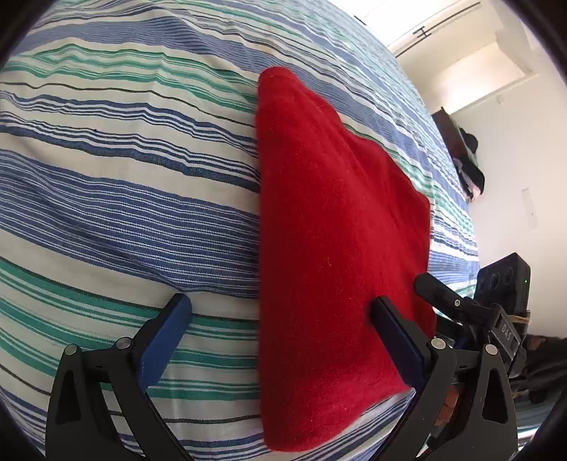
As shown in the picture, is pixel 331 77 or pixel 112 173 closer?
pixel 112 173

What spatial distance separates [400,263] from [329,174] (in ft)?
0.30

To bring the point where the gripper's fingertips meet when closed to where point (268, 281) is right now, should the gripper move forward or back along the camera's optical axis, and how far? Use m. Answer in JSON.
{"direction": "back", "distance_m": 0.030}

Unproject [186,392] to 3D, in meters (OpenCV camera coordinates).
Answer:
(-0.048, 0.081, 0.083)

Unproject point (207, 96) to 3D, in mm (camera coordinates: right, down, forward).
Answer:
(-56, -104, 135)

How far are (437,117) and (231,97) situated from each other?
2.04m

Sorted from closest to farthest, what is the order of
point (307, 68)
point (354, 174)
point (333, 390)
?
point (333, 390) < point (354, 174) < point (307, 68)

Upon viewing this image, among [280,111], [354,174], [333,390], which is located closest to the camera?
[333,390]

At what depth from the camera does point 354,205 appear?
0.373 feet

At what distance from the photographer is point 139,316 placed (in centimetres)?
8.3

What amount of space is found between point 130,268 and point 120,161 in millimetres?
60

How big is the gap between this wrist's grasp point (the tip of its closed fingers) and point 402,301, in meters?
0.09

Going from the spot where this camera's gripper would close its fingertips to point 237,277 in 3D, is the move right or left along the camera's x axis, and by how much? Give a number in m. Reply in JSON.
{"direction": "left", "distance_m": 0.023}

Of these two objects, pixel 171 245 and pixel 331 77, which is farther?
pixel 331 77

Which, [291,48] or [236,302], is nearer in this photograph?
[236,302]

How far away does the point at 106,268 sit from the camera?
79 millimetres

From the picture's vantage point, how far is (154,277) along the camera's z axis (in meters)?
0.09

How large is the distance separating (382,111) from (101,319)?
40.6cm

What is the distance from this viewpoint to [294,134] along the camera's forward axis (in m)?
0.11

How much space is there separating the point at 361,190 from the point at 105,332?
16.9 cm

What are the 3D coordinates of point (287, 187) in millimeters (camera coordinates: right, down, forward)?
(3, -23, 105)

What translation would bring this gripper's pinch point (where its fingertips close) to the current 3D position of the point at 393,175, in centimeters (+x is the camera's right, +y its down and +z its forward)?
(10.9, -9.1, 5.4)

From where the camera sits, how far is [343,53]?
307mm

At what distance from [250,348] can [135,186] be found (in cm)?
10.7

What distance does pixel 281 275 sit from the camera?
9.7cm

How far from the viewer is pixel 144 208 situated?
0.316 feet

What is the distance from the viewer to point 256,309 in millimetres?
115
